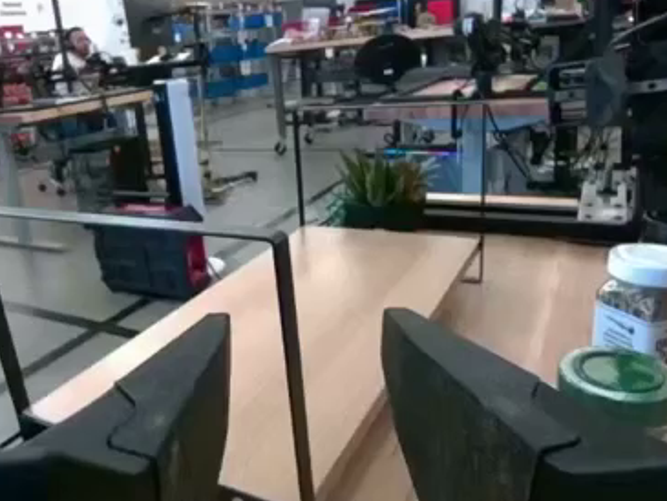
Would you say the green lid at (620, 381) is less than 18cm from the gripper's fingertips? (Y/N)
Answer:
N.
